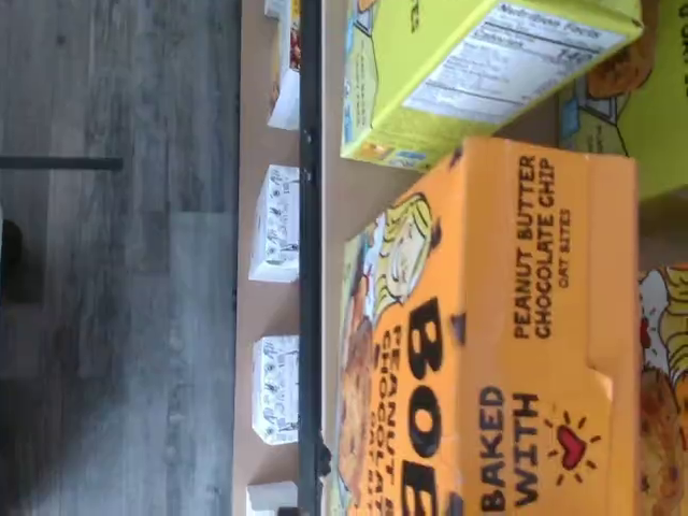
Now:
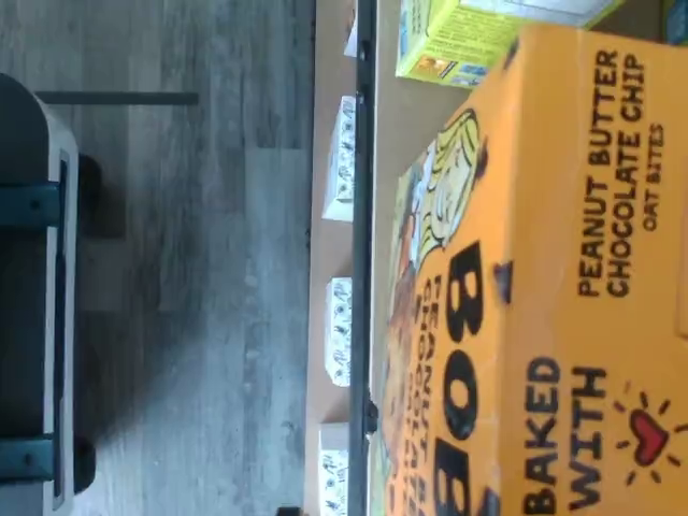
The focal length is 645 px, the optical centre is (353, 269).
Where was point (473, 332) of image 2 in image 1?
[435, 369]
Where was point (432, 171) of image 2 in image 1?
[384, 240]
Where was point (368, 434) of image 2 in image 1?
[321, 477]
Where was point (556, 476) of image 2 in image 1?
[504, 480]
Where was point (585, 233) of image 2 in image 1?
[517, 291]
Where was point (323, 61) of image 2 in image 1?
[247, 131]
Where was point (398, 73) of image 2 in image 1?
[342, 155]
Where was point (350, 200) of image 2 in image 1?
[282, 262]
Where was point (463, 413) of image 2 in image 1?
[428, 435]
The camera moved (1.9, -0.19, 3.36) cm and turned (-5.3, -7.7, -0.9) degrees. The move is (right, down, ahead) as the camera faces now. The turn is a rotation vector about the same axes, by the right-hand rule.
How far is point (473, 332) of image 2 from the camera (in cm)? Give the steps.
Match in image 1: (435, 369)
Lens distortion: small
Without the rotation = (435, 369) rotated by (5.3, 7.7, 0.9) degrees = (523, 312)
Parallax in x = 523 - 473 = 50 px
Pixels from centre = 523 - 353 = 170 px
Depth = (focal length * move right - pixels from centre * move ahead) / parallax = (645 * 1.9 - 170 * 3.36) / 50 = (1225.5 - 571.2) / 50 = 654.3 / 50 = 13.1 cm
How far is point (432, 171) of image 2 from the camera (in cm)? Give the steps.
Match in image 1: (384, 240)
Lens distortion: small
Without the rotation = (384, 240) rotated by (5.3, 7.7, 0.9) degrees = (474, 180)
Parallax in x = 474 - 432 = 42 px
Pixels from centre = 474 - 353 = 121 px
Depth = (focal length * move right - pixels from centre * move ahead) / parallax = (645 * 1.9 - 121 * 3.36) / 42 = (1225.5 - 406.56) / 42 = 818.94 / 42 = 19.5 cm
